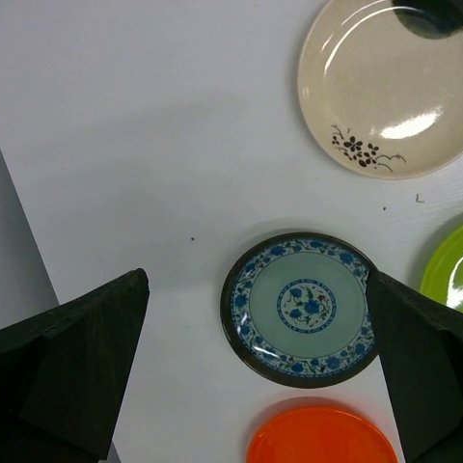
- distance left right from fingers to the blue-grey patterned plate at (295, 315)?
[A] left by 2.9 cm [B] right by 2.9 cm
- B
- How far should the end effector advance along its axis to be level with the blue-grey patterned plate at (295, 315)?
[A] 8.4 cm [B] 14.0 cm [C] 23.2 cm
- A
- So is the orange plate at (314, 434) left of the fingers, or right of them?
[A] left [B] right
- B
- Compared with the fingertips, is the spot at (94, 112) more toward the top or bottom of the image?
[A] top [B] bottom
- A
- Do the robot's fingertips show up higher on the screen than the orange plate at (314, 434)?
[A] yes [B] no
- A
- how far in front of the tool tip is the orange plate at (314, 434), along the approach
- 0.6 cm
